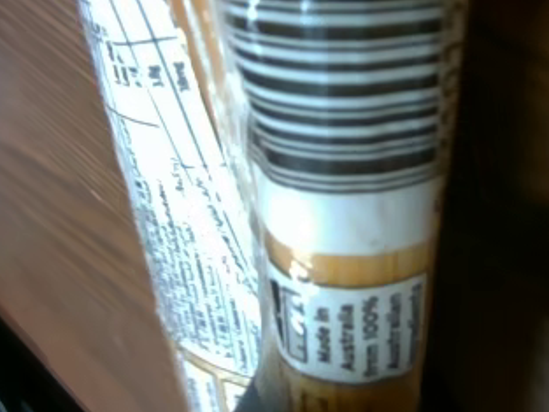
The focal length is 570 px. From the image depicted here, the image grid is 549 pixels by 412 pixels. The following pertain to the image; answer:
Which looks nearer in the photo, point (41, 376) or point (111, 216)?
point (111, 216)

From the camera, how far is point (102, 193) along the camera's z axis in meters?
0.194

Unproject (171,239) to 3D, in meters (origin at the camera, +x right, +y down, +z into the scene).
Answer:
(-0.027, 0.009, 0.156)

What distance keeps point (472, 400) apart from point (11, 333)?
350mm

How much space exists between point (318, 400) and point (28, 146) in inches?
7.28

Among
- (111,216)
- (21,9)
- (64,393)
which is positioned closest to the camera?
(21,9)

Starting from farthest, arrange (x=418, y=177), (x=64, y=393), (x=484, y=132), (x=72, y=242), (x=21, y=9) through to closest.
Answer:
(x=64, y=393) → (x=72, y=242) → (x=21, y=9) → (x=484, y=132) → (x=418, y=177)

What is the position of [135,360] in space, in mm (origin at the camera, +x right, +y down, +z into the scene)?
(-56, 64, 249)

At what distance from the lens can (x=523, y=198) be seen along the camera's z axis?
0.273 feet

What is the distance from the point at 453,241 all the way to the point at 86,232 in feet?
0.518

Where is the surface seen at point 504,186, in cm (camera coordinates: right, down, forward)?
(3.6, -0.3, 8.4)

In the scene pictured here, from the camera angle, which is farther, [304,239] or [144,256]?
[144,256]

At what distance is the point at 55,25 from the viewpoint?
16.4 centimetres

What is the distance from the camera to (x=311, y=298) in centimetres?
6.5

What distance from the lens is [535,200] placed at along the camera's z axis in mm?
82

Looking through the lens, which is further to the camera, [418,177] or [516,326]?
[516,326]

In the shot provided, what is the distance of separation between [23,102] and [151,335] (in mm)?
94

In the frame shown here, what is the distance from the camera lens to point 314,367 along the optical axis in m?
0.068

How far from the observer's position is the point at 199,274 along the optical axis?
0.504 ft

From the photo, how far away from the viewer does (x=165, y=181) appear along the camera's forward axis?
0.484ft

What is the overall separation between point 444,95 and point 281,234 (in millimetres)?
24

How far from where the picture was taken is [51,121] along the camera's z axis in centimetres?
19.6
